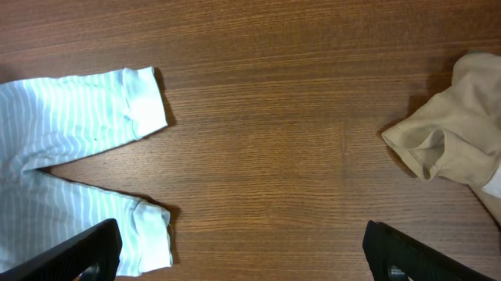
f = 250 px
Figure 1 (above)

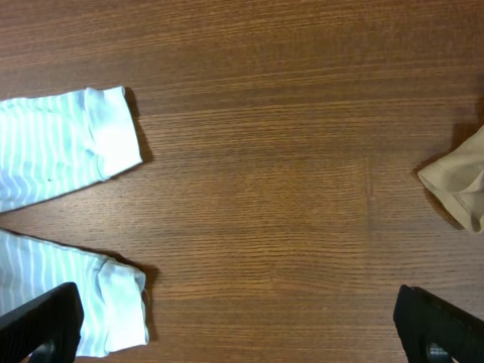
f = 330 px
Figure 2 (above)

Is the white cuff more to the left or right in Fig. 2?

left

